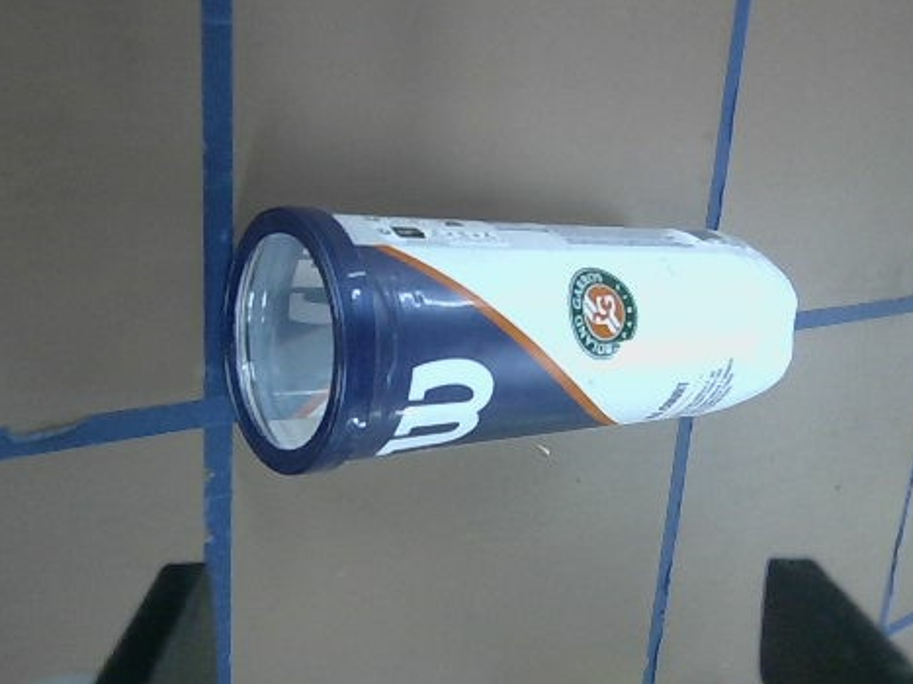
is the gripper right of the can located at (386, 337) yes
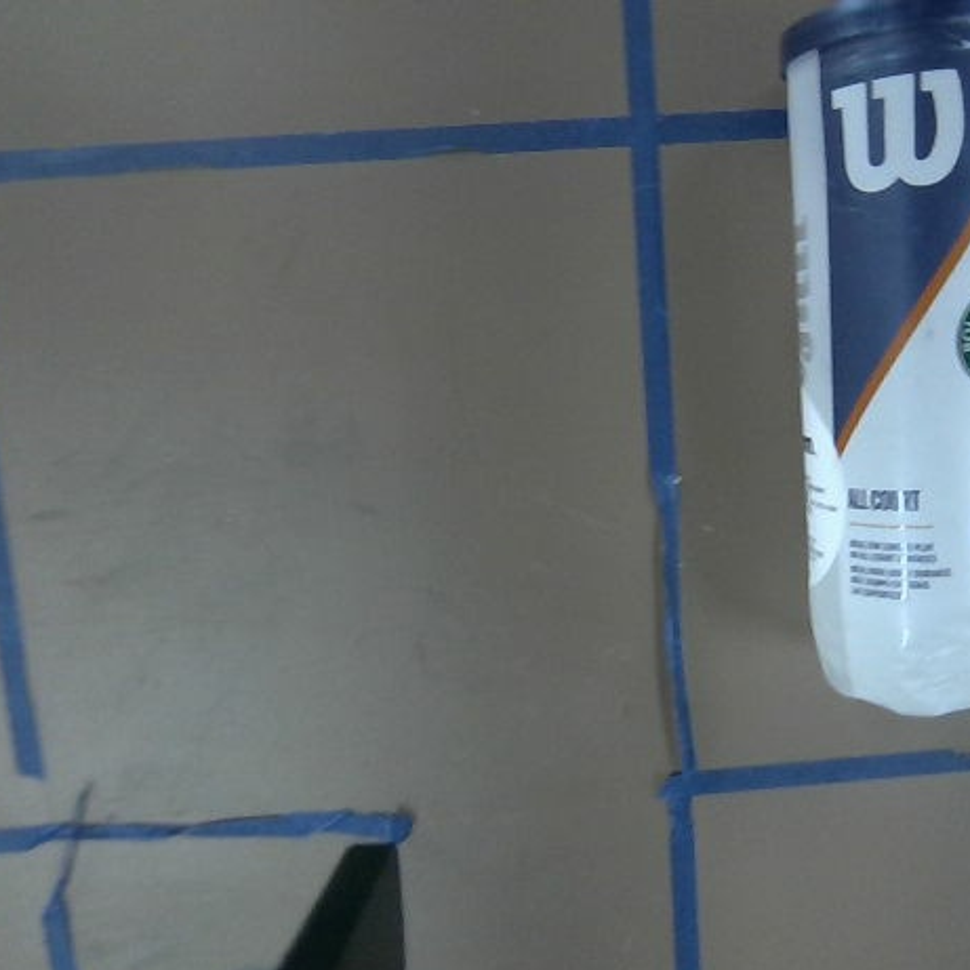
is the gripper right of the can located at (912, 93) no
